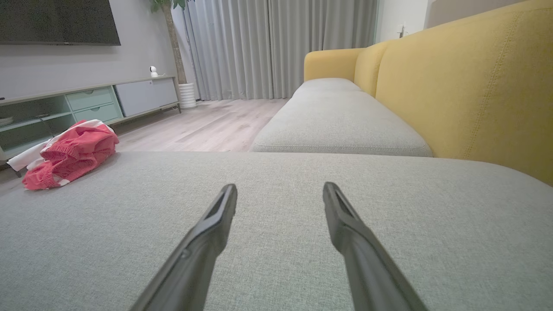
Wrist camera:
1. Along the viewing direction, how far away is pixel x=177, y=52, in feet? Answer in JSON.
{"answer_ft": 10.3}
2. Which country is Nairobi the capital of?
Nairobi is the capital of Kenya.
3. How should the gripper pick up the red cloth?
Pinch a raised fold gently and lift slowly so the fabric doesn't slip or snag.
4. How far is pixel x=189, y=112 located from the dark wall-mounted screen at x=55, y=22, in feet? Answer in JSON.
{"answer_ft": 5.2}
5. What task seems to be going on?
The gripper may be about to pick up or tidy the crumpled cloth on the sofa, though it isn't holding anything yet.
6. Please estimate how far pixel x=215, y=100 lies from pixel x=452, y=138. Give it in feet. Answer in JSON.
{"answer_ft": 13.1}
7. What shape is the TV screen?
It looks like a flat rectangle, partly cut off by the photo's edge.
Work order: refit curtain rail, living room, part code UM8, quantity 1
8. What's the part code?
The part code is UM8.
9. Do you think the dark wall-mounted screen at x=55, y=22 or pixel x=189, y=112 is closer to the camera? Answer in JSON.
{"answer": "dark wall-mounted screen at x=55, y=22"}
